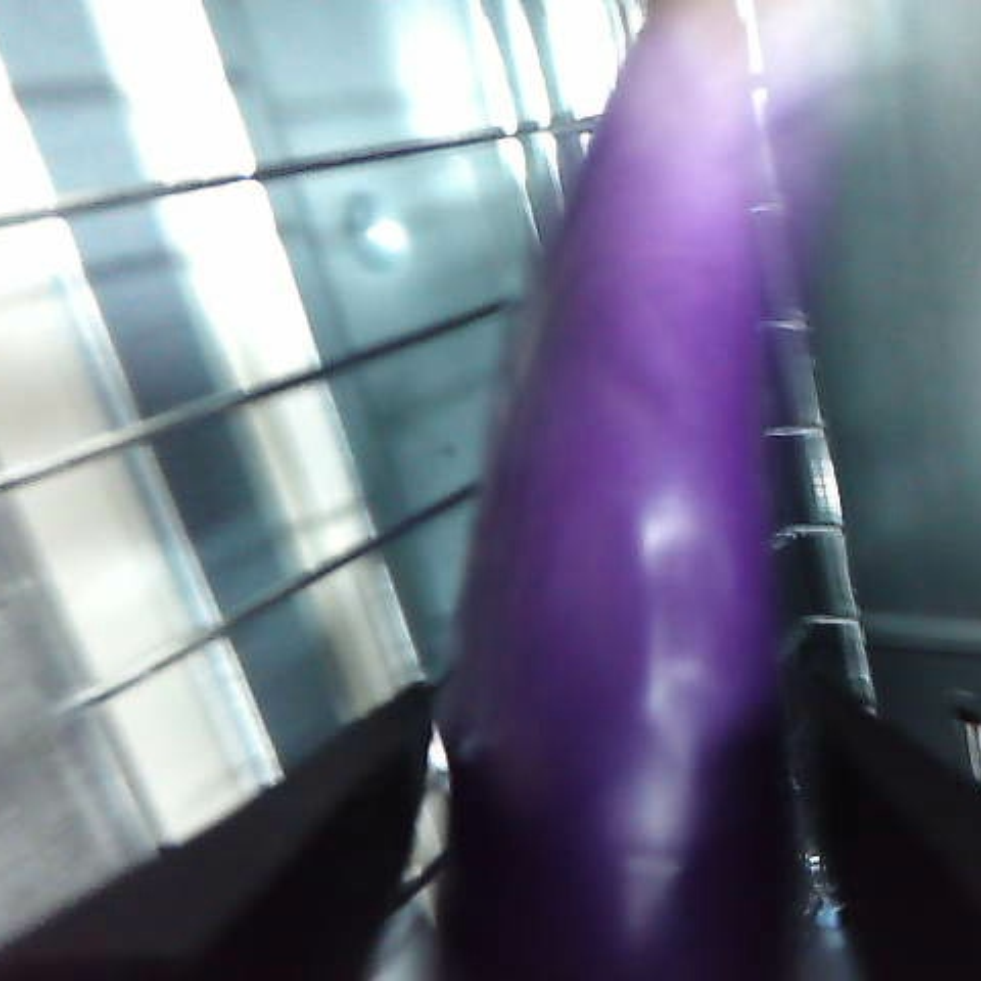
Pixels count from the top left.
Prompt: Camera distance of the glossy purple eggplant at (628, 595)? Answer in a sentence.
Response: The estimated depth of the glossy purple eggplant from the camera is 0.093 metres.

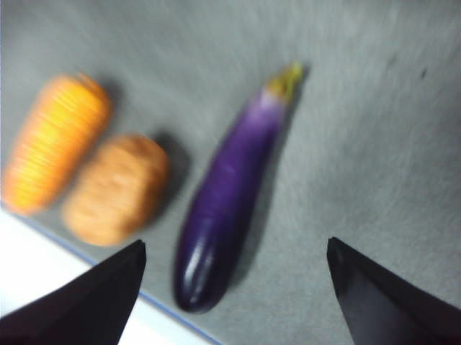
Prompt: Camera distance of the eggplant at (227, 194)? Answer in a sentence.
Response: The estimated depth of the eggplant at (227, 194) from the camera is 0.231 metres.

